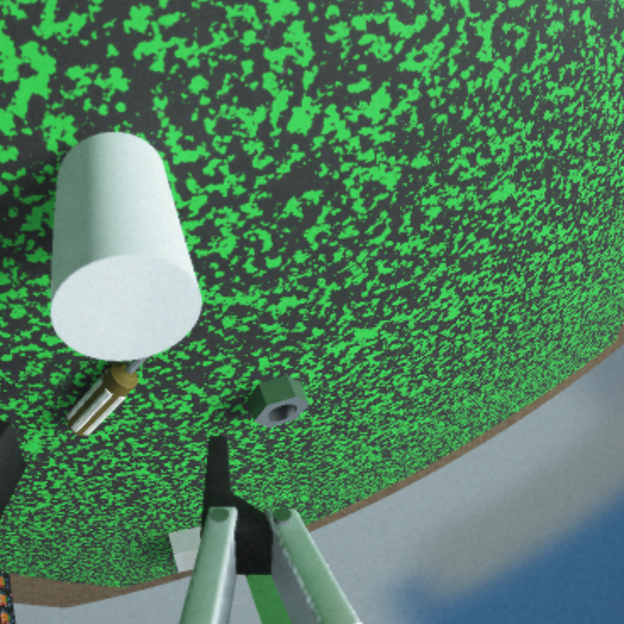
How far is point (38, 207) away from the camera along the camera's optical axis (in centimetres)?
11.5

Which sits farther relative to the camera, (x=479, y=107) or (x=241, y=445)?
(x=241, y=445)

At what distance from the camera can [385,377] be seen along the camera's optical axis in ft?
0.917

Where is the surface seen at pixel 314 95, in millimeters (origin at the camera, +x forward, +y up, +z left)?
(125, 62, -2)

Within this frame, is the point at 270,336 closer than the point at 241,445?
Yes

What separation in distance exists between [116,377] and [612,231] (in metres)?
0.314

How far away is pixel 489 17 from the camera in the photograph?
123 mm

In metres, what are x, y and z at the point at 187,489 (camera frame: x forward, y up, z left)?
(0.305, -0.127, 0.085)

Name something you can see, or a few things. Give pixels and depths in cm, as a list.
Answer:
- cylinder (119,253): 7.8 cm
- nut (273,397): 22.4 cm
- screwdriver (104,397): 17.1 cm

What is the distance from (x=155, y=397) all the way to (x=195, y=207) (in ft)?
0.348

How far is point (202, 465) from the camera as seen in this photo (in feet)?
0.923

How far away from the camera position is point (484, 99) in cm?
14.9

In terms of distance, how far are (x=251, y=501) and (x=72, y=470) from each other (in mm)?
177

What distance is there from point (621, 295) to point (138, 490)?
44.5cm

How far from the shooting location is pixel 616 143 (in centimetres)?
20.2

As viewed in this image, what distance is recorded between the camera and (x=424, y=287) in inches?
8.75

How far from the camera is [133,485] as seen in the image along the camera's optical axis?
0.273 m
